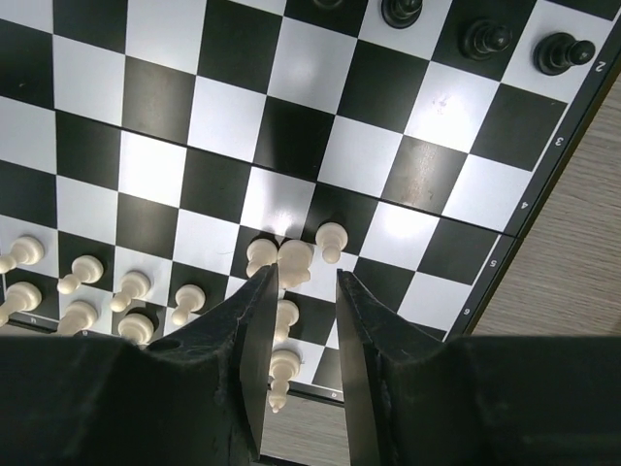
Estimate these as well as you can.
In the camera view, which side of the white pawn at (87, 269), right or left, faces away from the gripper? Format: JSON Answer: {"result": "left"}
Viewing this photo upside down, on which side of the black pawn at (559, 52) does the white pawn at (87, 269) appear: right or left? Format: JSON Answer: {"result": "right"}
